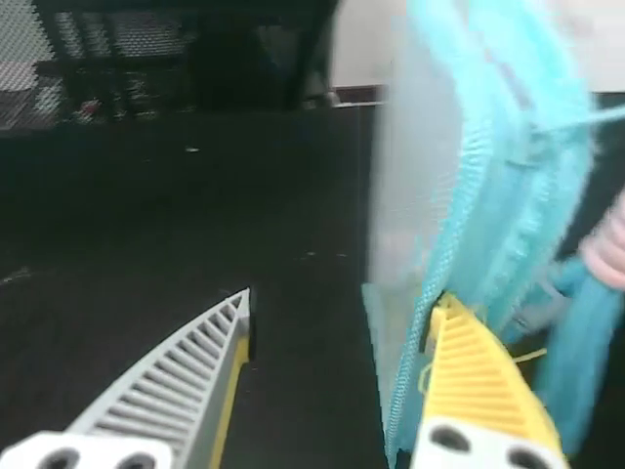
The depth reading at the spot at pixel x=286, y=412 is 26.4 centimetres.
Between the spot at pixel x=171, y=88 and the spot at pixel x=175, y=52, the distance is 3.9 centimetres.
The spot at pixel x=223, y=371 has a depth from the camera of 10.1 centimetres.
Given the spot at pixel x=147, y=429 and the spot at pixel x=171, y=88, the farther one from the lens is the spot at pixel x=171, y=88.
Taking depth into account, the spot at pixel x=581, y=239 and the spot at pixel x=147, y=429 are 39.0 centimetres apart.
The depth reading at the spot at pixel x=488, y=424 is 8.6 centimetres.
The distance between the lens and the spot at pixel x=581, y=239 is 37.0 centimetres.
